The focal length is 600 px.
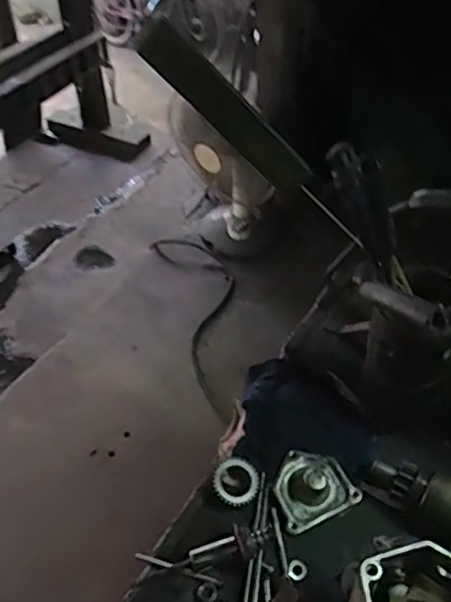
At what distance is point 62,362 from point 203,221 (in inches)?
34.97

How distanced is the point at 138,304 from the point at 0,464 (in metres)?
0.673

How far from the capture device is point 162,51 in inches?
16.02

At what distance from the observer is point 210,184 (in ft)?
8.335

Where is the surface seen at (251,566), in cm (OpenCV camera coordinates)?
(2.4, 24.3, 54.5)

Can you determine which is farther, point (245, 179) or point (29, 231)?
point (29, 231)

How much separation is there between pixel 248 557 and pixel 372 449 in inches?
7.42

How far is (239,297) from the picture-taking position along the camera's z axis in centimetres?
205.2

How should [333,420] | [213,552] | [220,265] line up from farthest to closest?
[220,265] → [333,420] → [213,552]

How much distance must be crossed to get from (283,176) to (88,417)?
4.516 feet

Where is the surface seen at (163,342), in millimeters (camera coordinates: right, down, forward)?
(-199, 134, 1936)

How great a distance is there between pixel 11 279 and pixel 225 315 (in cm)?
110.3

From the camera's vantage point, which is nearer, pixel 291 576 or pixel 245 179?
pixel 291 576

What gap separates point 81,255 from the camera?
103.57 inches

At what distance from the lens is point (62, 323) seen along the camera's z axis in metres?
2.418

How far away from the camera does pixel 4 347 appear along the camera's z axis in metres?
2.310

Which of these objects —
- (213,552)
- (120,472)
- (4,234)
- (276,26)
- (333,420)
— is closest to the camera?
(213,552)

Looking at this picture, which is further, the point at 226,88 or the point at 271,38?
the point at 271,38

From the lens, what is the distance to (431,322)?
0.364 m

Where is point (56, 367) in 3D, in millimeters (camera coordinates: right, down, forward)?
(-510, 202, 1845)

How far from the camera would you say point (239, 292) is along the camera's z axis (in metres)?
2.079

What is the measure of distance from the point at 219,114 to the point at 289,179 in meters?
0.073

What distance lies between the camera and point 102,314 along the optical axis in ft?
6.584
